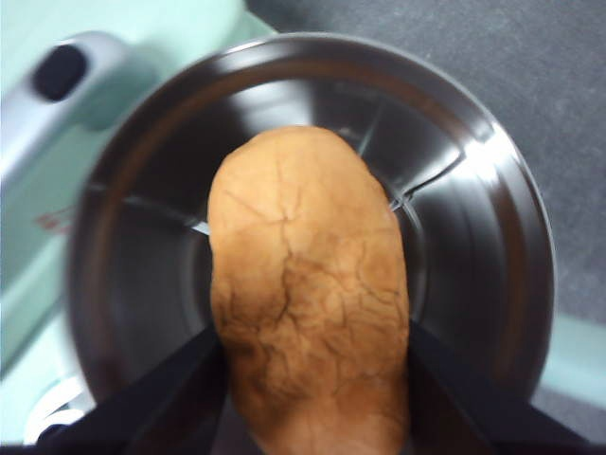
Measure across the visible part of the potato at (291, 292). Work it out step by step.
Actual size ≈ 4.7 cm
Endpoints: (211, 295), (405, 288)
Apparent size = sqrt((405 - 211)^2 + (295 - 288)^2) = 194 px
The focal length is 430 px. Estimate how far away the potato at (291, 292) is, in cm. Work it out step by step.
Depth = focal length * actual size / apparent size = 430 * 4.7 / 194 = 10.4 cm
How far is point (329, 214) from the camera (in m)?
0.10
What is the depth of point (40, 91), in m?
0.15
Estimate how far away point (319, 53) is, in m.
0.14
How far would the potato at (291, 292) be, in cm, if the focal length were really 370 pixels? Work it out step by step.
Depth = focal length * actual size / apparent size = 370 * 4.7 / 194 = 9.0 cm
